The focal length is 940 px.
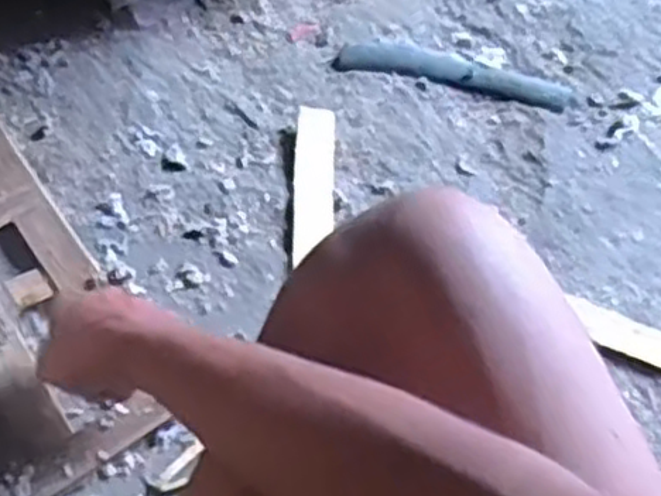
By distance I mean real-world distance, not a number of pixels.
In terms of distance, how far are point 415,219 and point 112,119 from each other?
388 millimetres

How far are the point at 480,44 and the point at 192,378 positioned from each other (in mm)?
517

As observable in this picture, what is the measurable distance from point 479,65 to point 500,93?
33 millimetres

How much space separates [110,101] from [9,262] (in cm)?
17.1

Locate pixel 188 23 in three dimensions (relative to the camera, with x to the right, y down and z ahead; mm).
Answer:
(-127, -200, 839)

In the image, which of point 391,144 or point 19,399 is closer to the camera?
point 19,399

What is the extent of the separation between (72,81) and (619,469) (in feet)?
1.81

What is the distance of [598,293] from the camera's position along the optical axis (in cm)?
69.6

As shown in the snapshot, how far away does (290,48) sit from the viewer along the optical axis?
2.726 feet

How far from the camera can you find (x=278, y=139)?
76.3 centimetres

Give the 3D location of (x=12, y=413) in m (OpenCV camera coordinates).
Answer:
(-0.213, 0.110, 0.619)

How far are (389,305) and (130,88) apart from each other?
42.2 cm

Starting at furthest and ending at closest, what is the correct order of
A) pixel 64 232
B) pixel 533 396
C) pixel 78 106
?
pixel 78 106 > pixel 64 232 > pixel 533 396

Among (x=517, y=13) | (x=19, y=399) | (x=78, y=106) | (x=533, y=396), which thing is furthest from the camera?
(x=517, y=13)

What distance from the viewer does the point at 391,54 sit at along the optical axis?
0.82m

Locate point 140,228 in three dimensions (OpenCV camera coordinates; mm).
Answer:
(-142, -15, 700)

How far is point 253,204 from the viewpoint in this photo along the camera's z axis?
0.73m

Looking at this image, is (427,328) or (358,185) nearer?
(427,328)

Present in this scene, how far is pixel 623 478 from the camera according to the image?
413mm

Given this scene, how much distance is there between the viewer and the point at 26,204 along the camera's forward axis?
0.69 m

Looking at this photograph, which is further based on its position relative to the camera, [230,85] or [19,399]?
[230,85]

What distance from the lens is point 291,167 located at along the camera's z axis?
748mm

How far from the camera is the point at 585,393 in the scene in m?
0.43
